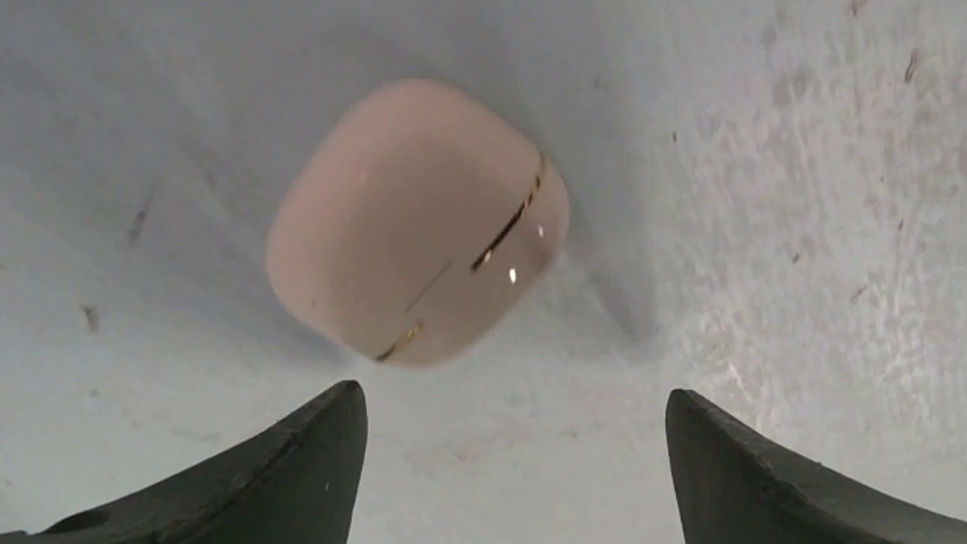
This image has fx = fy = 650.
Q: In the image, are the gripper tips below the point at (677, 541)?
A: no
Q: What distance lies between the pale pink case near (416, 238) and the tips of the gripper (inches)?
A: 2.0 in
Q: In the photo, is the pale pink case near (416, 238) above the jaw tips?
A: yes
